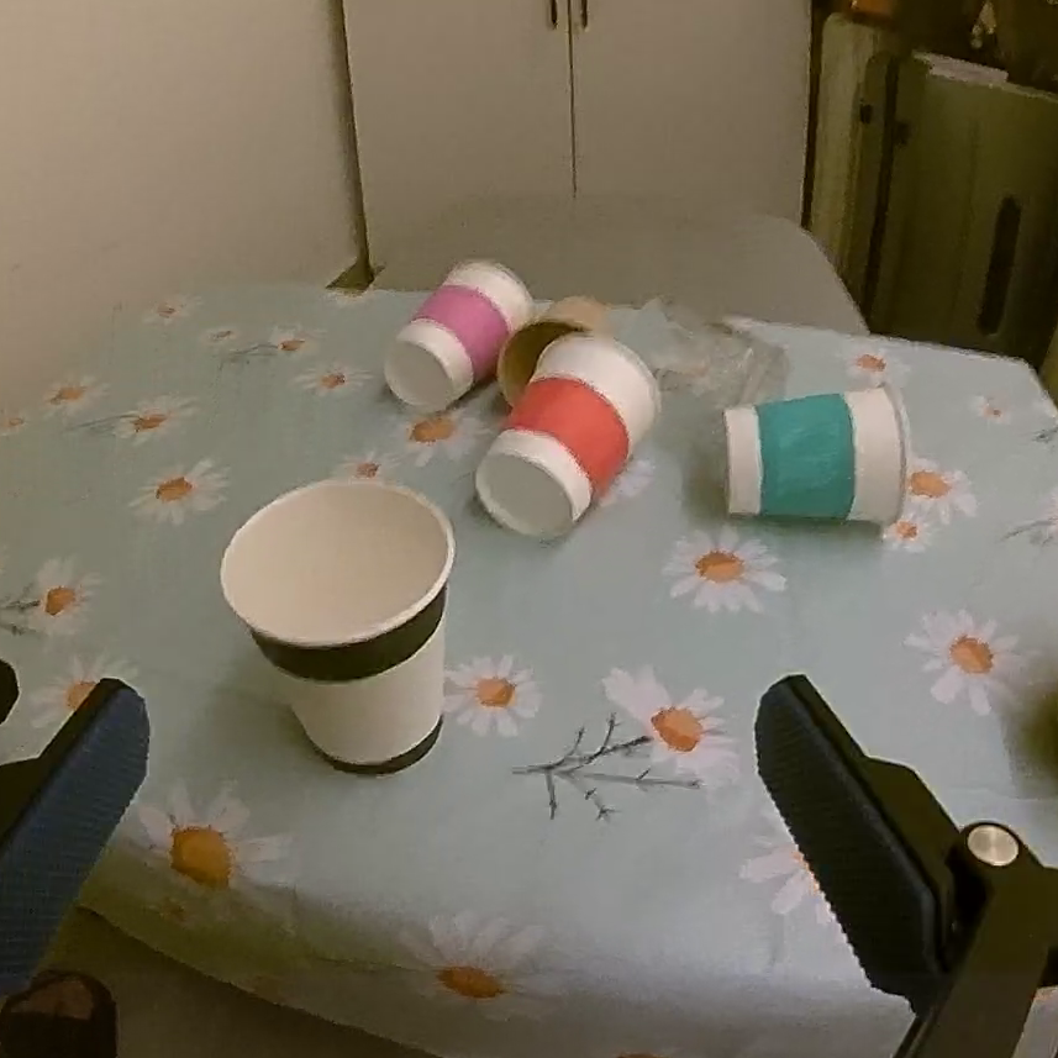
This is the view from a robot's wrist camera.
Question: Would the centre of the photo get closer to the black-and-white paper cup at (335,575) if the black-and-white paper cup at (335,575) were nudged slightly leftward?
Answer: No.

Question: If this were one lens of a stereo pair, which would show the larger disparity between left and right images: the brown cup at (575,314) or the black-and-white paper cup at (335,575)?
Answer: The black-and-white paper cup.

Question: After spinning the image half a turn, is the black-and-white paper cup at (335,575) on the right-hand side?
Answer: Yes.

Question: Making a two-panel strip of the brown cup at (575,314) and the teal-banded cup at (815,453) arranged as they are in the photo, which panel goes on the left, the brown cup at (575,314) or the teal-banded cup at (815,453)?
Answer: The brown cup.

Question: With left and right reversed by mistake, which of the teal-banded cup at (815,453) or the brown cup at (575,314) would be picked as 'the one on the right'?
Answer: The brown cup.

